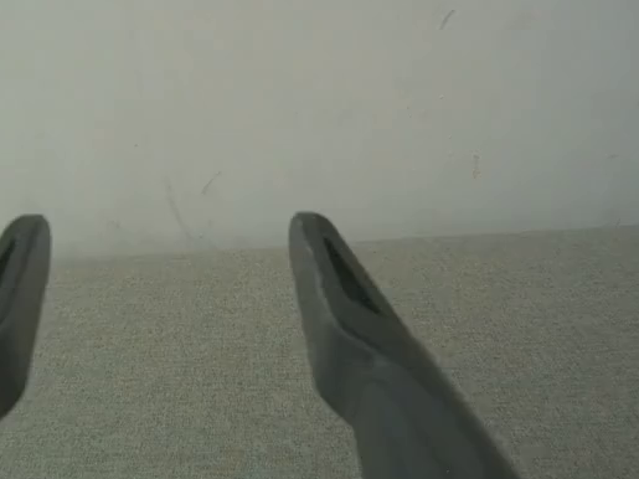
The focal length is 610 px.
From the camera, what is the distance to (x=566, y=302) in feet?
1.174

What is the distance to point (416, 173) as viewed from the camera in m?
0.571

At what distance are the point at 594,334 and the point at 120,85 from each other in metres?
0.375

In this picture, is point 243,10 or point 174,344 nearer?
point 174,344

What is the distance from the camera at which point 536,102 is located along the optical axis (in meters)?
0.537

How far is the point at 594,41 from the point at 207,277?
13.99 inches

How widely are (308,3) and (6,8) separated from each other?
0.243 metres

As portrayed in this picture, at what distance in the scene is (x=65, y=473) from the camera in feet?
0.892

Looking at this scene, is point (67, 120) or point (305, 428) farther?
point (67, 120)

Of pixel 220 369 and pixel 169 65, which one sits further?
pixel 169 65

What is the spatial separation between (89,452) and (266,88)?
32.1cm

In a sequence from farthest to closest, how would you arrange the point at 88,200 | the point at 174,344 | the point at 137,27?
the point at 88,200 → the point at 137,27 → the point at 174,344

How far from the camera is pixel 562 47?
0.506 meters

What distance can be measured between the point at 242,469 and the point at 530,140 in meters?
0.402

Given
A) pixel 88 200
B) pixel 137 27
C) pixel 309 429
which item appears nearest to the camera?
pixel 309 429

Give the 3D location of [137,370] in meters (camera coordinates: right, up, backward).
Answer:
(-0.098, -0.071, -0.331)

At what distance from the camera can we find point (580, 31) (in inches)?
19.60

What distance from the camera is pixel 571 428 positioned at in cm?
28.6

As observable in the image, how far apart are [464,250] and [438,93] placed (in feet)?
0.553

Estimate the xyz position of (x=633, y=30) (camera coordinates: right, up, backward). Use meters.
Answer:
(0.243, 0.164, -0.502)

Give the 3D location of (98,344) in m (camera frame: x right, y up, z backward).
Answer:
(-0.128, -0.063, -0.352)

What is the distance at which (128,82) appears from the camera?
484 millimetres

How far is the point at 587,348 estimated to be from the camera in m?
0.327
